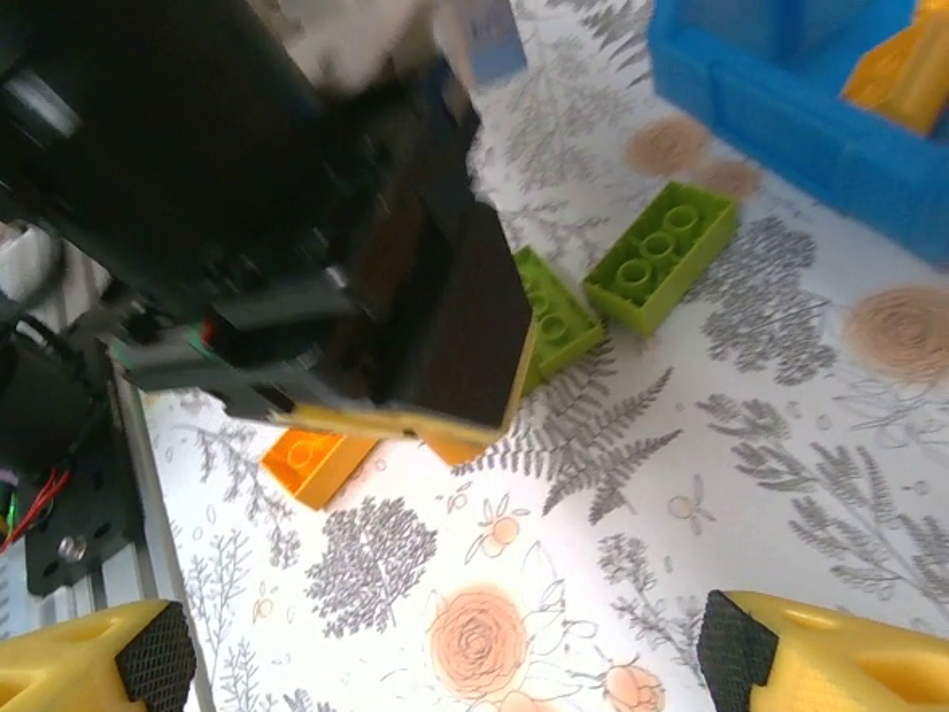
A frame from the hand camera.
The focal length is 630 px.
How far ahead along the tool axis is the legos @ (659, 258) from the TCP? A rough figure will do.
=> 7 inches from the fingertips.
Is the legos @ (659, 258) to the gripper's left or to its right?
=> Looks like right.
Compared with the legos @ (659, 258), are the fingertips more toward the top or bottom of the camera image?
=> The fingertips are closer to the bottom edge than the legos @ (659, 258).
